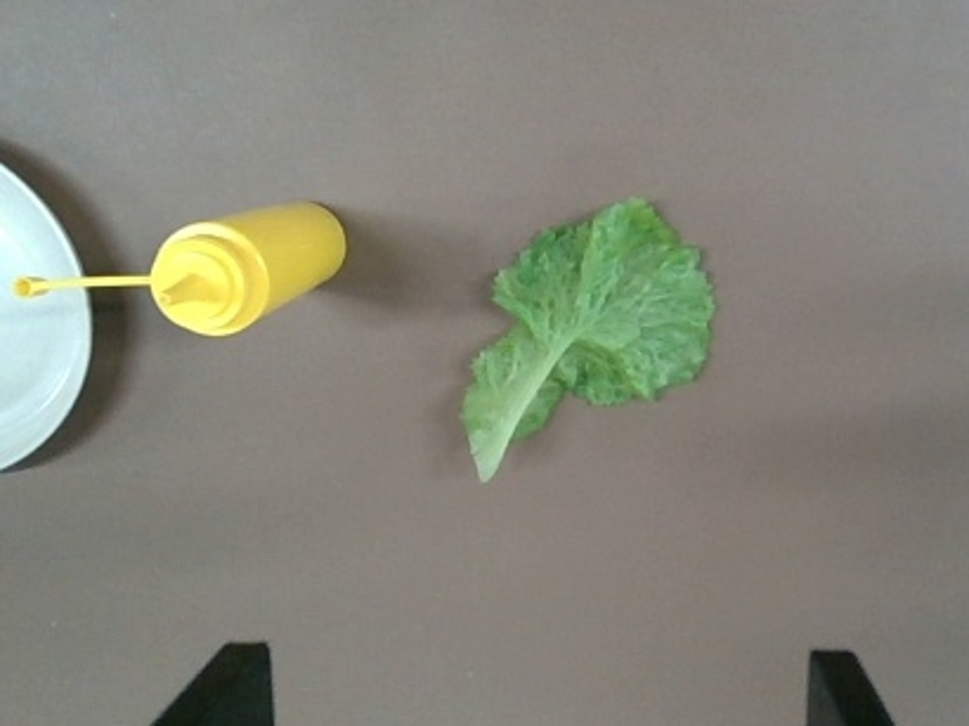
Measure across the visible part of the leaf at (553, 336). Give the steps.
Real size ≈ 14.0 cm
Edge pixels: (473, 376), (698, 266)
Apparent size = sqrt((698 - 473)^2 + (376 - 266)^2) = 250 px
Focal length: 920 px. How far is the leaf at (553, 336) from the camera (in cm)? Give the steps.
Depth = focal length * real size / apparent size = 920 * 14.0 / 250 = 51.5 cm
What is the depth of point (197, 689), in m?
0.132
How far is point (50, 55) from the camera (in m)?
0.494
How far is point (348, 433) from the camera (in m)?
0.540
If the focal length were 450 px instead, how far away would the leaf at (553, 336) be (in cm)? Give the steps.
Depth = focal length * real size / apparent size = 450 * 14.0 / 250 = 25.2 cm
